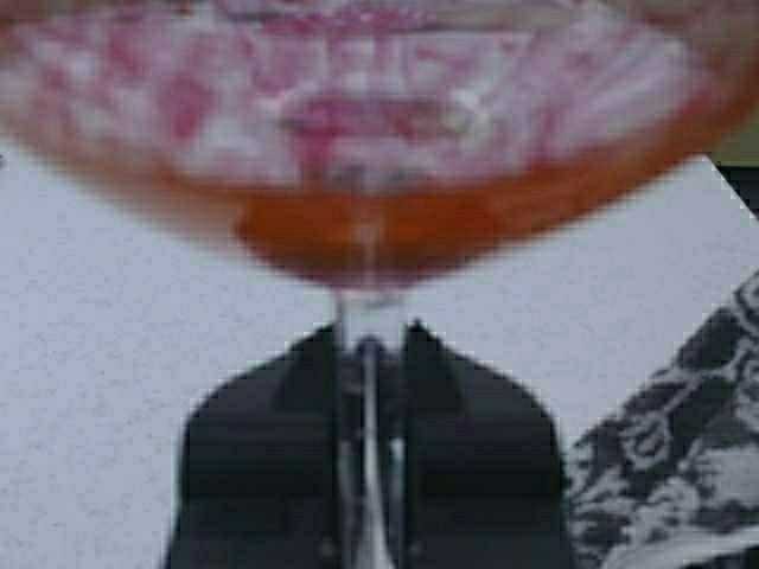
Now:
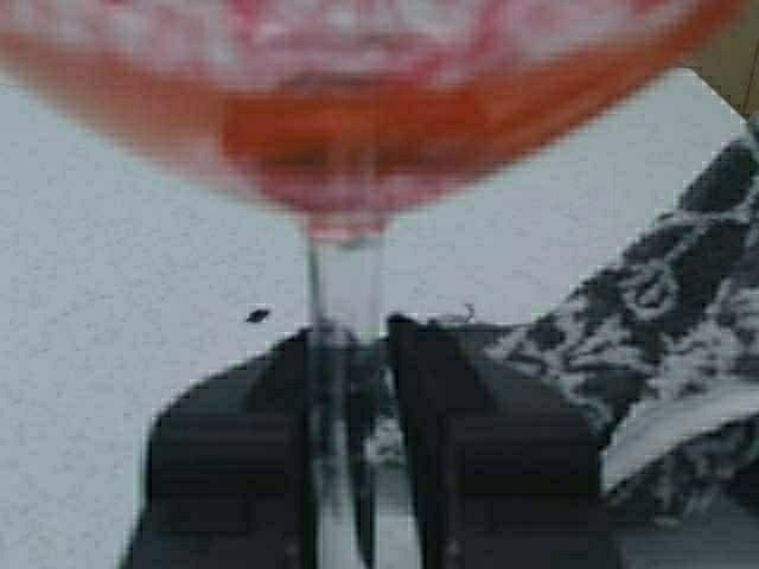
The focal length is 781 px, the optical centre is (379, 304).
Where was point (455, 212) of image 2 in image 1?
[479, 337]
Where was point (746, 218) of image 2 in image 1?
[733, 377]
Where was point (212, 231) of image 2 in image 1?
[261, 352]
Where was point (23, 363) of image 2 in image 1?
[101, 490]
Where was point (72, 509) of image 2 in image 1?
out of view
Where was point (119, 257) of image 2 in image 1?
[179, 378]
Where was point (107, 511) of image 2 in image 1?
out of view
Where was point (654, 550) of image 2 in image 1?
out of view
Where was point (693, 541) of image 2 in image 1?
out of view
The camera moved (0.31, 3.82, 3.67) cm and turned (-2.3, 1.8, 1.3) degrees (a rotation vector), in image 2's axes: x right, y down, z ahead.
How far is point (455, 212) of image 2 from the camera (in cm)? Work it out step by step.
Same point in image 1: (479, 337)
Lens distortion: small
Corrected for the turn = (479, 337) rotated by (2.3, -1.8, -1.3) degrees = (454, 304)
Disparity in y = 304 − 212 = 92 px
Pixels from centre = 304 − 304 = 0 px
Depth = (focal length × move down − pixels from centre × move ahead) / disparity = (781 × 3.82 − 0 × 3.67) / 92 = (2983.42 − 0) / 92 = 2983.42 / 92 = 32.4 cm
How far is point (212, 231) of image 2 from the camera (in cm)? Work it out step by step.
Same point in image 1: (261, 352)
Lens distortion: small
Corrected for the turn = (261, 352) rotated by (2.3, -1.8, -1.3) degrees = (237, 324)
Disparity in y = 324 − 231 = 93 px
Pixels from centre = 324 − 304 = 20 px
Depth = (focal length × move down − pixels from centre × move ahead) / disparity = (781 × 3.82 − 20 × 3.67) / 93 = (2983.42 − 73.4) / 93 = 2910.02 / 93 = 31.3 cm
